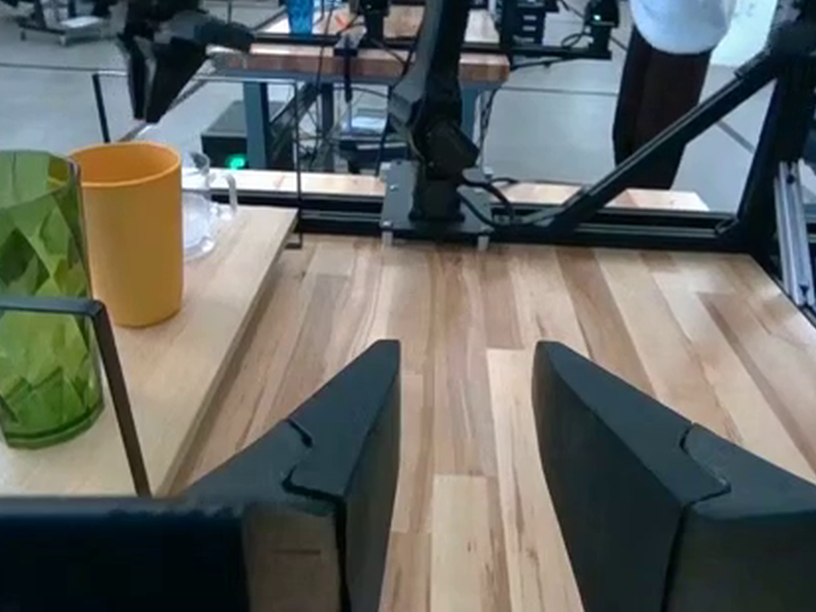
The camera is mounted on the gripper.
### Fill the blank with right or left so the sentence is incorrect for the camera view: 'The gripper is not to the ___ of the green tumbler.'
right

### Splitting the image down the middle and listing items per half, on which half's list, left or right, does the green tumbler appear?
left

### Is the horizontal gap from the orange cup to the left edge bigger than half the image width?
no

